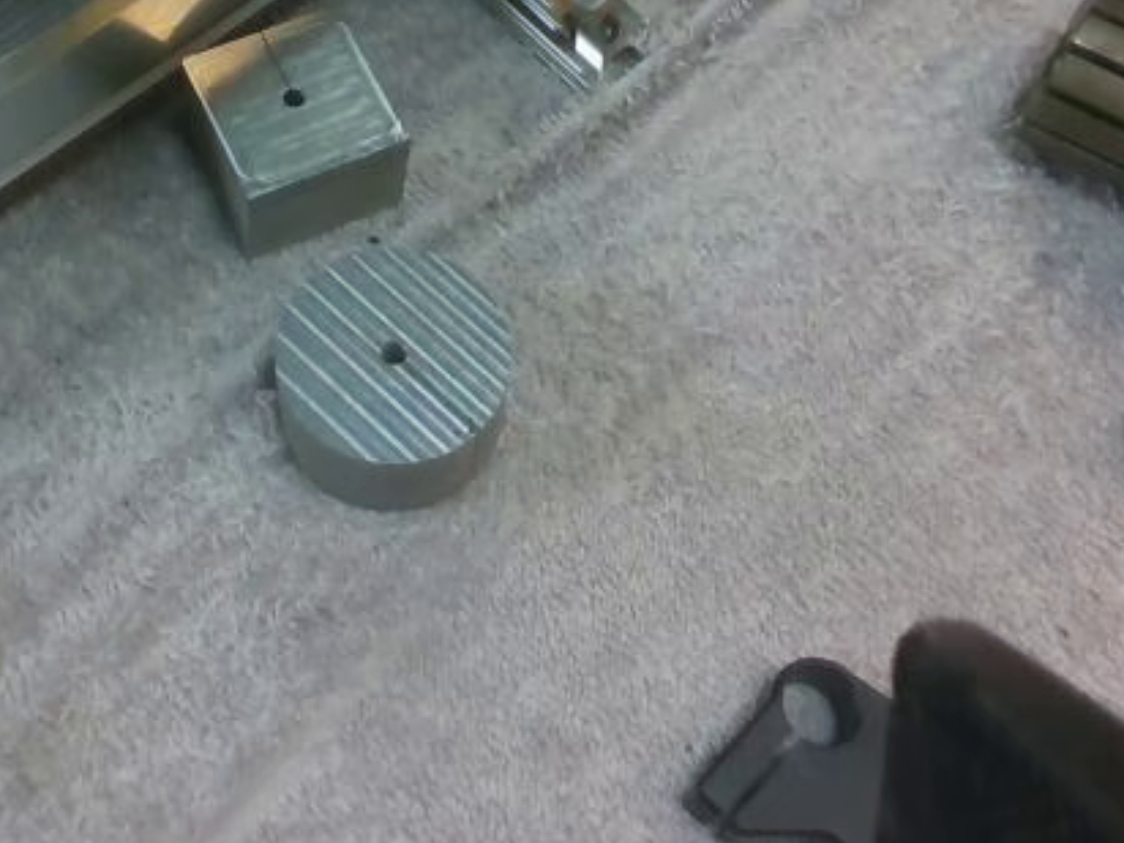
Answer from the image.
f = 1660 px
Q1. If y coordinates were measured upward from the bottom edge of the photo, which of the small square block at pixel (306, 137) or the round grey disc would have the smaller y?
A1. the round grey disc

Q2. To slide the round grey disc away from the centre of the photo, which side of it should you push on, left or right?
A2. right

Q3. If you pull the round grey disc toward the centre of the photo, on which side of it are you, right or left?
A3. right

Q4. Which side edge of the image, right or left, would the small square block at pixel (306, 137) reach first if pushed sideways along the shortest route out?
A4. left

